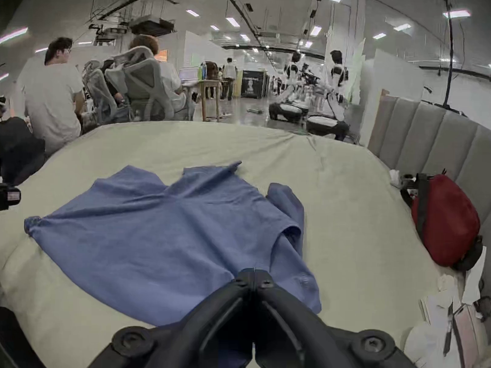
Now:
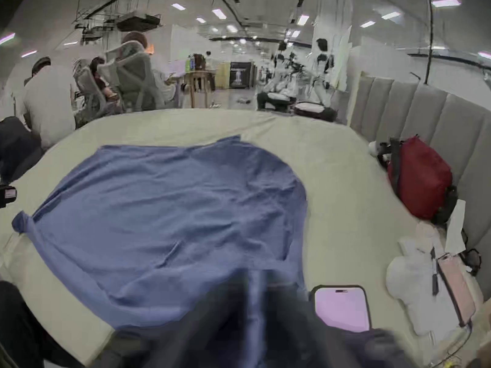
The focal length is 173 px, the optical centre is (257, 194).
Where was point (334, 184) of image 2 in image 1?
[359, 231]
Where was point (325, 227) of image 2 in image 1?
[350, 292]
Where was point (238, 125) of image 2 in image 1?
[252, 146]
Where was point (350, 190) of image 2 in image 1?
[376, 237]
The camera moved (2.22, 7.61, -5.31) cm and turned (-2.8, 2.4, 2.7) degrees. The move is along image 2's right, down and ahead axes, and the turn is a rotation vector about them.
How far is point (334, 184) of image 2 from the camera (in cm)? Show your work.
Same point in image 1: (359, 231)
Lens distortion: too large to triangulate
Estimated depth ≈ 39.0 cm
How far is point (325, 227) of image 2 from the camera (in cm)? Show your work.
Same point in image 1: (350, 292)
Lens distortion: too large to triangulate
Estimated depth ≈ 28.2 cm
